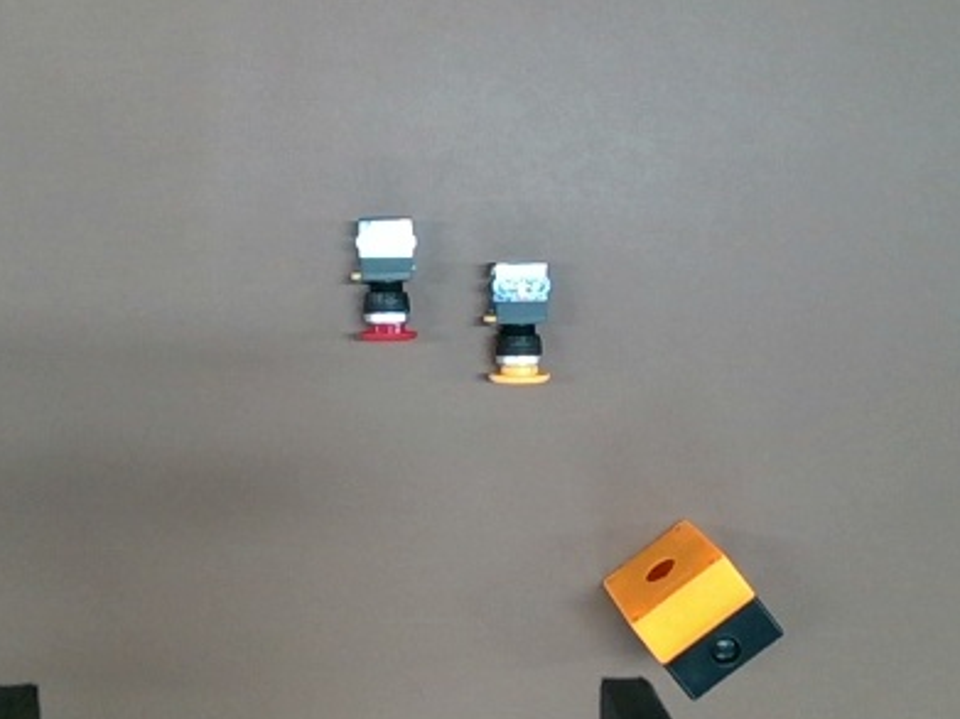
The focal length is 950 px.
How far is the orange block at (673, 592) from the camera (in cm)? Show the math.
True size: about 7.0 cm
Endpoints: (632, 624), (724, 554)
Apparent size = sqrt((724 - 632)^2 + (624 - 554)^2) = 116 px
Depth = focal length * true size / apparent size = 950 * 7.0 / 116 = 57.3 cm
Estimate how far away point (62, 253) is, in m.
0.61
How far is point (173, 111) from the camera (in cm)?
59.9
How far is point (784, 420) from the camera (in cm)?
63.2
